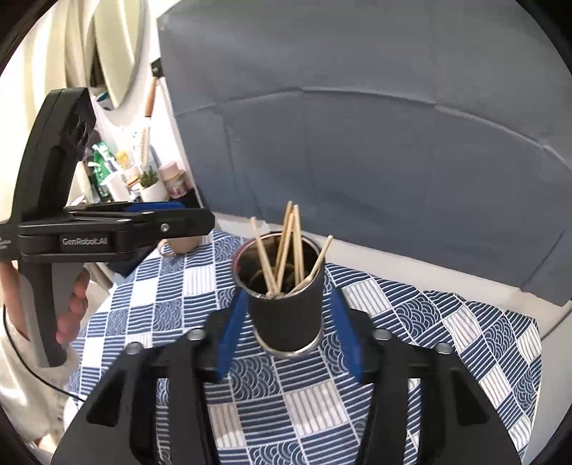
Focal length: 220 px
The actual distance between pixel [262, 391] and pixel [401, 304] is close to 27.8 centimeters.
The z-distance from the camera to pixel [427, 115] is 23.2 centimeters.
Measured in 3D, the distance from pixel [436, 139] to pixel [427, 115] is 3.8 centimeters.
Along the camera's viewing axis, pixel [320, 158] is 37.4 centimeters out.
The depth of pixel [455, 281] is 36.5 centimeters.
